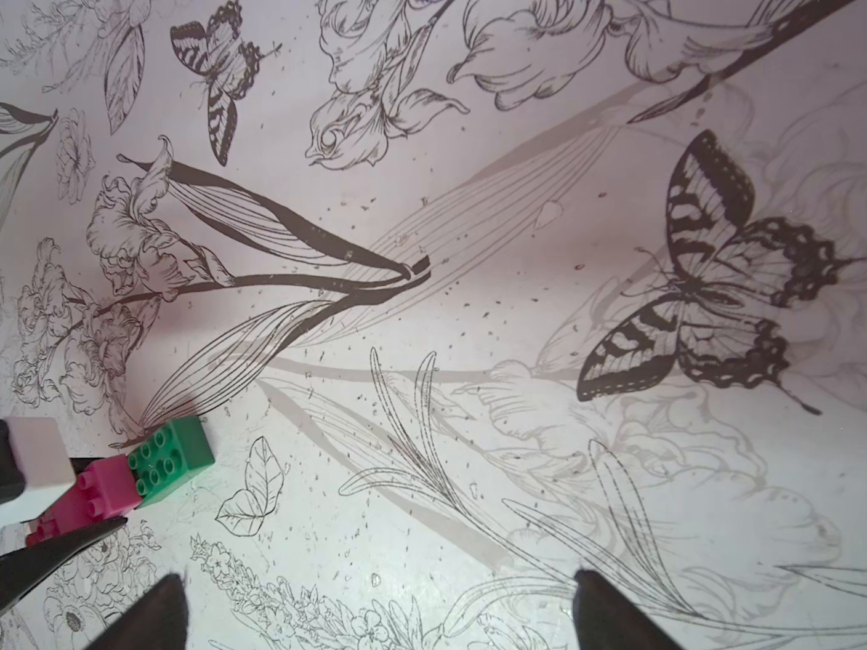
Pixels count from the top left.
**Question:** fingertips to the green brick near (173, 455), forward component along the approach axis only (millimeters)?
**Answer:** approximately 134 millimeters

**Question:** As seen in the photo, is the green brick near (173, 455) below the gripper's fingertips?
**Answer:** no

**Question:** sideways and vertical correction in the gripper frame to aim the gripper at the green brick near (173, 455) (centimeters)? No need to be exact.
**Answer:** left: 12 centimeters; down: 7 centimeters

